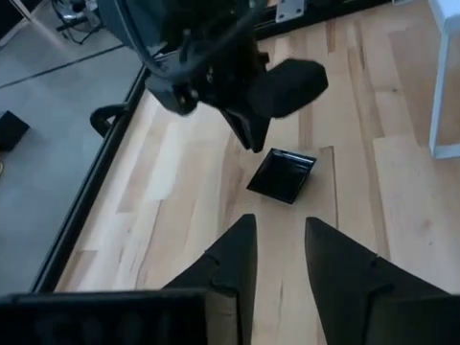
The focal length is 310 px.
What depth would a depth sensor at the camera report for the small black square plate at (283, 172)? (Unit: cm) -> 36.2cm
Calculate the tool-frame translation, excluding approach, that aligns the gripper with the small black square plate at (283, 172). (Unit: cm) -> 2.2cm to the right; 6.6cm down
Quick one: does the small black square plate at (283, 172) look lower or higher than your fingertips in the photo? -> higher
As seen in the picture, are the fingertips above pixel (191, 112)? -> no
